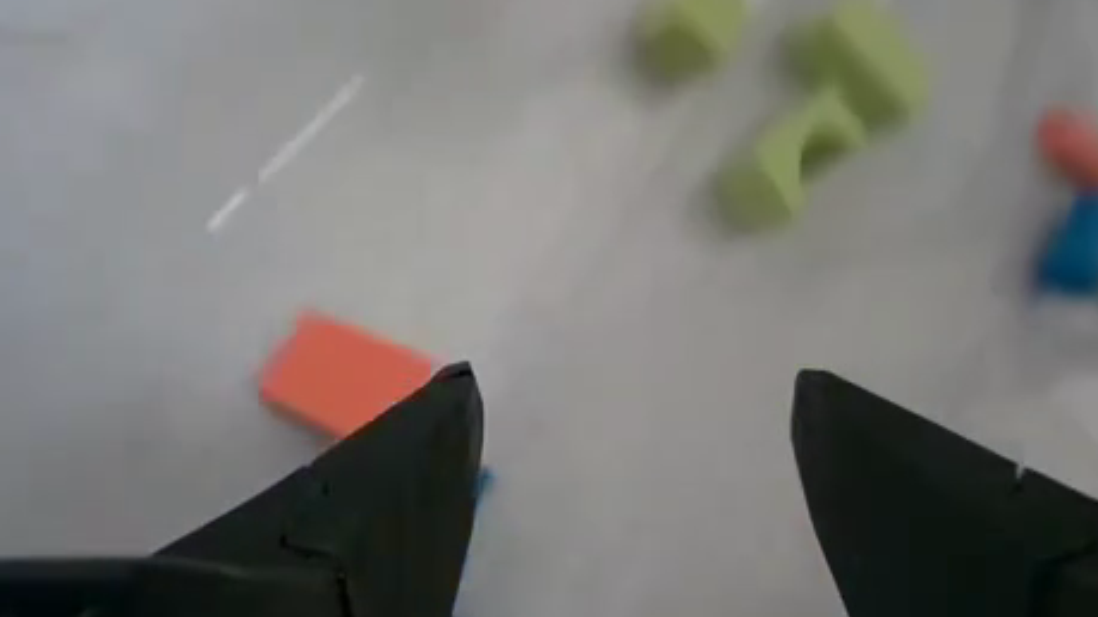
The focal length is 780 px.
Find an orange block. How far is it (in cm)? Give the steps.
Location: (338, 374)
Edge pixels: (318, 429), (367, 332)
Size in the image = √((367 − 318)² + (429 − 332)²) = 109 px
Real size ≈ 2.9 cm
Distance = focal length × real size ÷ size in the image = 780 × 2.9 ÷ 109 = 20.8 cm
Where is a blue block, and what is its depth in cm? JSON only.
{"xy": [1077, 266], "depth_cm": 39.2}
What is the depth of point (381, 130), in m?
0.257
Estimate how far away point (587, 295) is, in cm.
28.0
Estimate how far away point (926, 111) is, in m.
0.389
